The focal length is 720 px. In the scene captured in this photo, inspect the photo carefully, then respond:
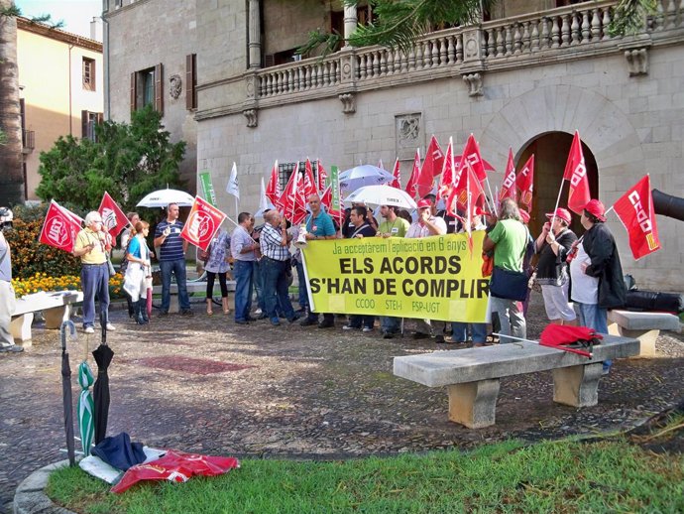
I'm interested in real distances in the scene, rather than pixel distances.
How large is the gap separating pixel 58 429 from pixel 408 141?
1433 centimetres

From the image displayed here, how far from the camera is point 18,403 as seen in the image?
7141mm

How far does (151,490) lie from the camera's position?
168 inches

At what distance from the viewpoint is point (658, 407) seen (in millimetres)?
6395

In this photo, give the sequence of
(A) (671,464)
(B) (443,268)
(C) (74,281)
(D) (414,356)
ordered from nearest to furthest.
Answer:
(A) (671,464) → (D) (414,356) → (B) (443,268) → (C) (74,281)

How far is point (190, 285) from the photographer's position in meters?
15.9

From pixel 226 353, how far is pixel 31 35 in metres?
37.8

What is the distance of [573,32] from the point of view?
53.6 feet

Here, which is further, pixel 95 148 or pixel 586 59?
pixel 95 148

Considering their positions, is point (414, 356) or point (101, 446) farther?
point (414, 356)

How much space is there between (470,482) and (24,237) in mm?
13597

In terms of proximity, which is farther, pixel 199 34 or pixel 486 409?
pixel 199 34

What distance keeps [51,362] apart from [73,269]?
23.6 ft

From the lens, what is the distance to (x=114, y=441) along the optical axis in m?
4.78

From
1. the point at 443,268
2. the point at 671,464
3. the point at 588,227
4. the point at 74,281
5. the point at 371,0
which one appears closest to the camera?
the point at 671,464

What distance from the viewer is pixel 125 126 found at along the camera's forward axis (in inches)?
1079

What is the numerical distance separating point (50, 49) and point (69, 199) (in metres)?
19.6

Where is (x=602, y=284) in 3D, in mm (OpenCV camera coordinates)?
(2729, 286, 7602)

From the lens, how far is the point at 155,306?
1474 cm

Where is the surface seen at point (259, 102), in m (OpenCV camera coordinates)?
(-2.59, -4.82, 22.64)

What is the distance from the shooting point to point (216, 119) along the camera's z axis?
79.5 feet

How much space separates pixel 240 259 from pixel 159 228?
175cm

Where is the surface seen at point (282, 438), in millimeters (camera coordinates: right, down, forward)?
(-482, 1454, 5824)
